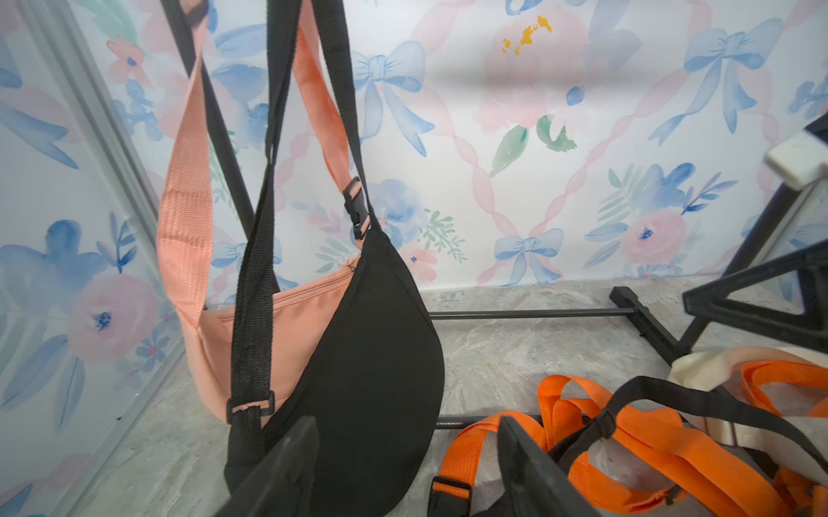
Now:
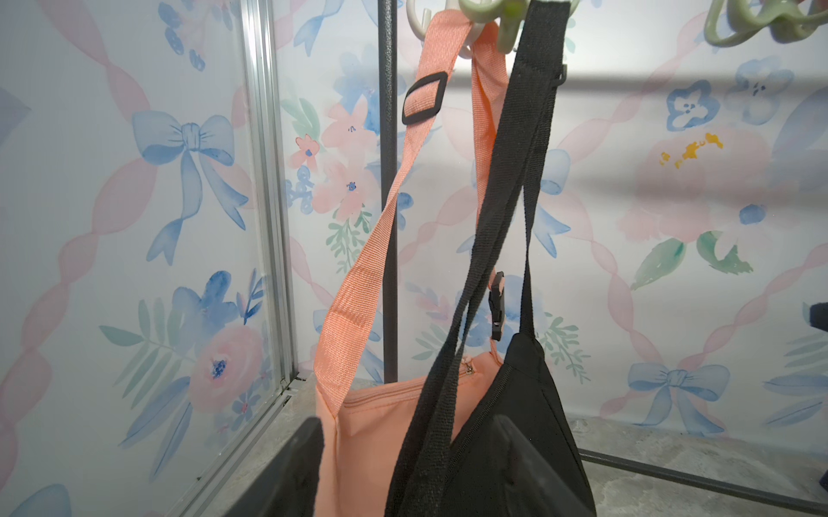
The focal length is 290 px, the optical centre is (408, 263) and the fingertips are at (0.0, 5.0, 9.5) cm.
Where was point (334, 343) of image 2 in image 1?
[174, 266]
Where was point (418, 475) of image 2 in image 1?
[243, 346]
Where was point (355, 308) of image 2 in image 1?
[186, 231]
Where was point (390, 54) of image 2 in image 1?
out of view
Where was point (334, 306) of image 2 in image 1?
[162, 232]
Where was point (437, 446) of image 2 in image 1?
[258, 323]
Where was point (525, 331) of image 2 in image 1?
[372, 226]
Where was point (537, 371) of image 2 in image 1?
[387, 257]
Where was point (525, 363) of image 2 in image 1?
[377, 252]
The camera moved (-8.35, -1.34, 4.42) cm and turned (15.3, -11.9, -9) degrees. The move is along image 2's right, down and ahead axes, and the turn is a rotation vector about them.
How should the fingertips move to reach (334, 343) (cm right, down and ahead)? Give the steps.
In image 1: (174, 266)
Lens distortion: small
With the camera's turn undone = (174, 266) rotated by (-15.3, 11.9, 9) degrees = (253, 311)
Parallax in x = 253 - 334 = -81 px
Pixels from centre = 253 - 408 = -155 px
Depth = (focal length × move right - pixels from centre × move ahead) / parallax = (290 × (-8.35) - (-155) × 4.42) / (-81) = (-2421.5 - (-685.1)) / (-81) = -1736.4 / (-81) = 21.4 cm
Right of the camera ≈ -5.5 cm
Down from the camera ≈ 5.6 cm
Offset = (right, down, depth) - fingertips = (-5.5, 5.6, 21.4) - (0.0, 5.0, 9.5) = (-5.5, 0.6, 11.9) cm
Would the fingertips close on that exact spot? no
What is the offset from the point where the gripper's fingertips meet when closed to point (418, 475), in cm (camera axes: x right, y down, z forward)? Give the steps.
In image 1: (243, 346)
Lens distortion: small
With the camera's turn undone = (243, 346) rotated by (-15.3, 11.9, 9) degrees = (286, 402)
Parallax in x = 286 - 418 = -132 px
Pixels from centre = 286 - 408 = -122 px
Depth = (focal length × move right - pixels from centre × move ahead) / parallax = (290 × (-8.35) - (-122) × 4.42) / (-132) = (-2421.5 - (-539.24)) / (-132) = -1882.26 / (-132) = 14.3 cm
Right of the camera ≈ 0.5 cm
Down from the camera ≈ 9.9 cm
Offset = (right, down, depth) - fingertips = (0.5, 9.9, 14.3) - (0.0, 5.0, 9.5) = (0.5, 4.9, 4.8) cm
Would the fingertips close on that exact spot? no
